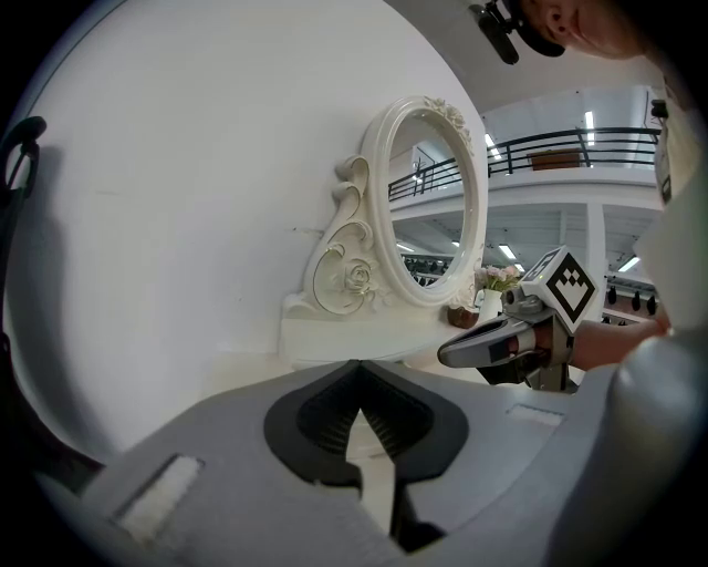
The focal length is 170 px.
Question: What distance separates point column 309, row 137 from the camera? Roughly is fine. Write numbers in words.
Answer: eleven inches

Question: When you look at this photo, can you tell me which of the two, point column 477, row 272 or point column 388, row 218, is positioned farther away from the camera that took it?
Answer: point column 477, row 272

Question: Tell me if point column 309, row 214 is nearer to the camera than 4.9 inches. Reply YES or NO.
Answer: NO

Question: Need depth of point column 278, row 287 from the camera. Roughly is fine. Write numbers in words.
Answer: twelve inches

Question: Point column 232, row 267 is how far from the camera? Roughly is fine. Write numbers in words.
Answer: ten inches

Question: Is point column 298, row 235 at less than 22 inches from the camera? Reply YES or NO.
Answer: YES

